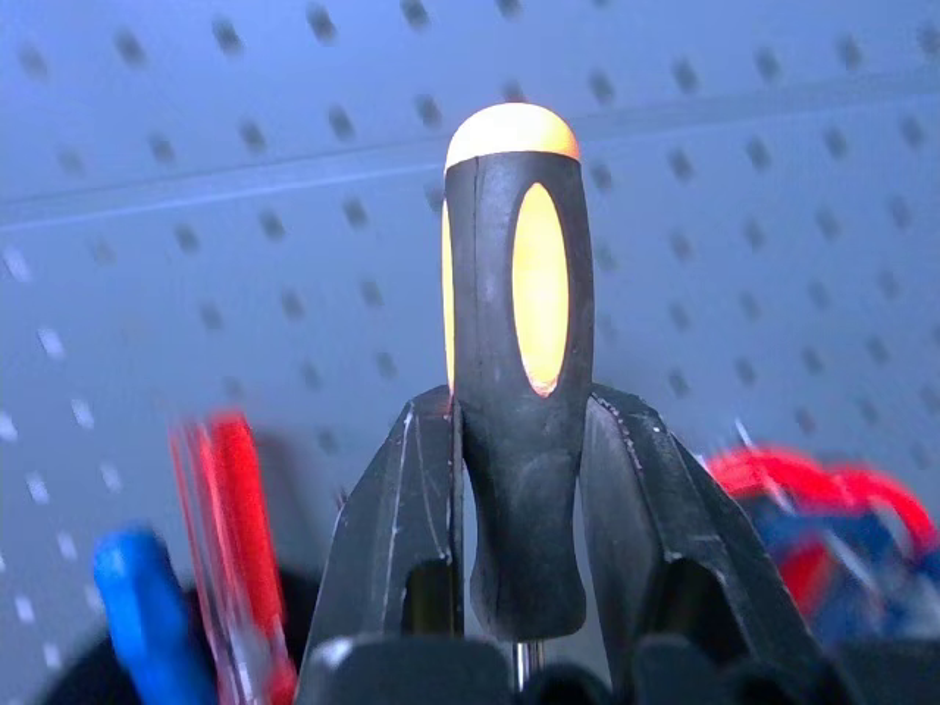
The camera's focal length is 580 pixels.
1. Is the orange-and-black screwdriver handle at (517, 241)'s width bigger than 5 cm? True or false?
False.
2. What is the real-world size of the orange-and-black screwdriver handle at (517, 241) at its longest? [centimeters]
That's around 8.8 cm.
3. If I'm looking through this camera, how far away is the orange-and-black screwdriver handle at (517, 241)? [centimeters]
About 8.9 cm from the camera.
